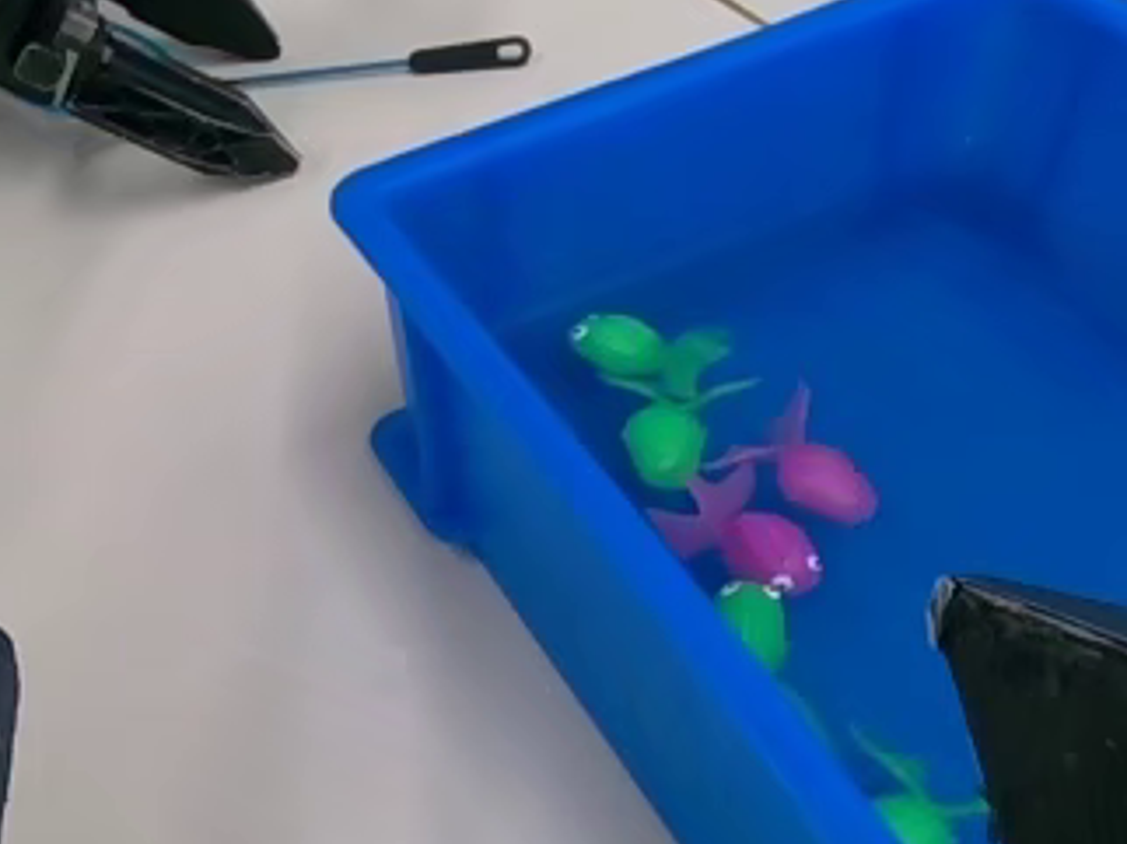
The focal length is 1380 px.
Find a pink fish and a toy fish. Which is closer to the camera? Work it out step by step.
Pink fish: pixel (768, 551), depth ≈ 28.5 cm
Toy fish: pixel (932, 821), depth ≈ 25.6 cm
Depths: 25.6 < 28.5
Closer to the camera: toy fish
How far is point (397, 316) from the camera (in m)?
0.280
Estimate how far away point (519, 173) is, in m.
0.299
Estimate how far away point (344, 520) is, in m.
0.336
